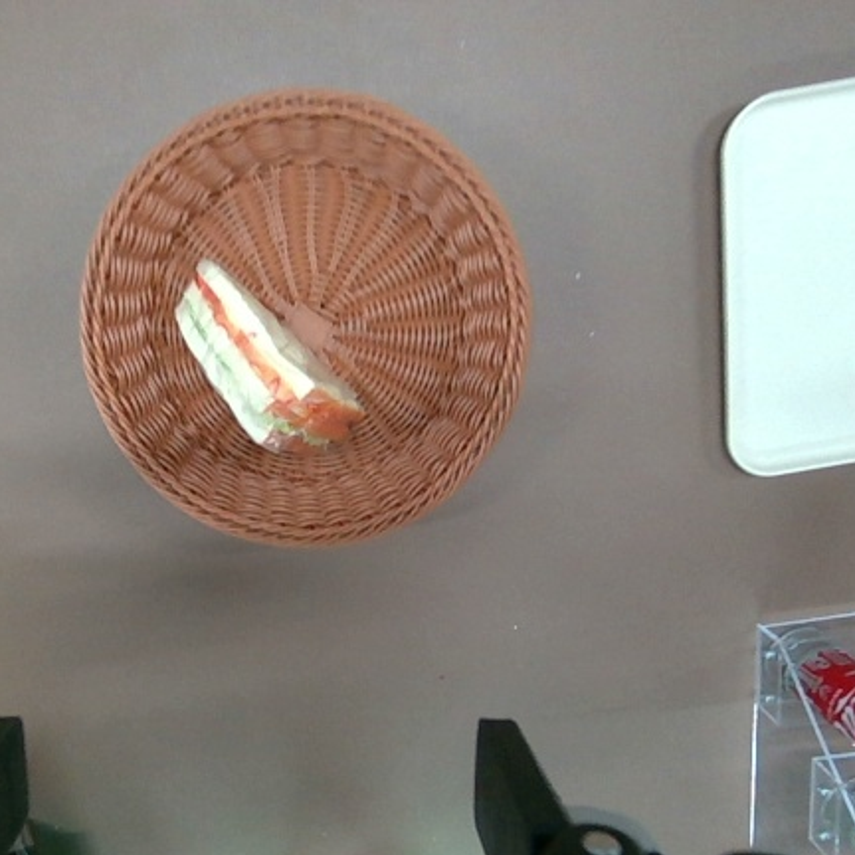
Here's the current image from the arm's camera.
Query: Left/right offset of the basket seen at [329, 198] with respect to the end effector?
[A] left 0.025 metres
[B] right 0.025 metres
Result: B
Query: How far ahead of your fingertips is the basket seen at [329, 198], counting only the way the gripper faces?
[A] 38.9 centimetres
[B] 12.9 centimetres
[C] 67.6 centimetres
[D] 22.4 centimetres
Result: A
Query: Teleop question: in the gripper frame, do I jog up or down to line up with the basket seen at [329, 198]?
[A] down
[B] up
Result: B
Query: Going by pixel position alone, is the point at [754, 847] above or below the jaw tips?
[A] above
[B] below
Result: B
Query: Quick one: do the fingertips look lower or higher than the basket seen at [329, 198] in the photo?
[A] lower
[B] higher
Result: A
